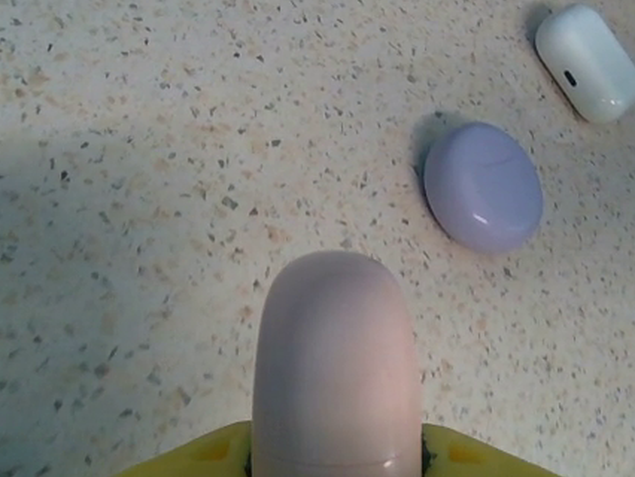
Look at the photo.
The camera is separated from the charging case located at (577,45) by 11 in.
